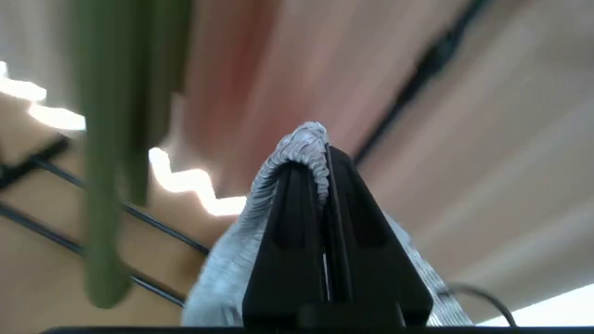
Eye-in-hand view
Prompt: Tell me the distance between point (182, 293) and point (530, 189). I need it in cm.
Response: 92.1

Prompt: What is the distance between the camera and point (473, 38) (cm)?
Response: 55.8

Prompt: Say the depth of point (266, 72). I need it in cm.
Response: 69.9

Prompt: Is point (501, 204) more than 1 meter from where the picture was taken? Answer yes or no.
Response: no

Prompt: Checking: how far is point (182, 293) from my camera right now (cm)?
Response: 78.2

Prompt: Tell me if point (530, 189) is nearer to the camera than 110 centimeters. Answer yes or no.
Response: yes

